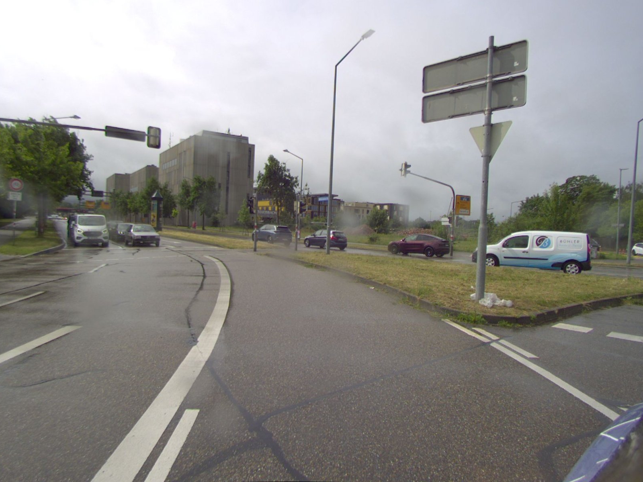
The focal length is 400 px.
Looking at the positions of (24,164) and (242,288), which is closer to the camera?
(242,288)

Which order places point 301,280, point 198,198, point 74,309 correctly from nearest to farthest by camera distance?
point 74,309 → point 301,280 → point 198,198

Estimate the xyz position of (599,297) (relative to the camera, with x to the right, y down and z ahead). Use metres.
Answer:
(6.26, 1.23, 9.53)

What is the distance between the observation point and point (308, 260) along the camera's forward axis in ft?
52.3

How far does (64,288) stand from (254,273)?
17.7 feet

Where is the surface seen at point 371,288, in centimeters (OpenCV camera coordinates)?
(124, 115, 1009)

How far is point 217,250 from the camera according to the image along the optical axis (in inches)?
896

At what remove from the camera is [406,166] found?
2719 centimetres

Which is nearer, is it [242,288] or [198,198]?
[242,288]

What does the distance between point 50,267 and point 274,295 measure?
8.89 meters

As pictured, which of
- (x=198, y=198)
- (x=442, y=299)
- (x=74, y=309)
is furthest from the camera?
(x=198, y=198)

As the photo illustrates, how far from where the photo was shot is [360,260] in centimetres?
1632

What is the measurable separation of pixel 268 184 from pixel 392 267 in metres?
37.2

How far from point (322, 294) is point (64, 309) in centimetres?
508

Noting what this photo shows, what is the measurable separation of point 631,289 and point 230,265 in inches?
477

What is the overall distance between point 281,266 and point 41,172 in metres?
23.0

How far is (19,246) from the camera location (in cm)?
1926

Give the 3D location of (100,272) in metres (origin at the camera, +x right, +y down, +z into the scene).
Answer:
(-6.74, 0.94, 11.69)

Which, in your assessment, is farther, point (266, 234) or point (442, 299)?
point (266, 234)

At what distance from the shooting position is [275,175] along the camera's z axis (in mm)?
48740

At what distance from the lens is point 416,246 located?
30276 mm

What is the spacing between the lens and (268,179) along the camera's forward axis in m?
48.9

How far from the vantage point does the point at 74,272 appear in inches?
457
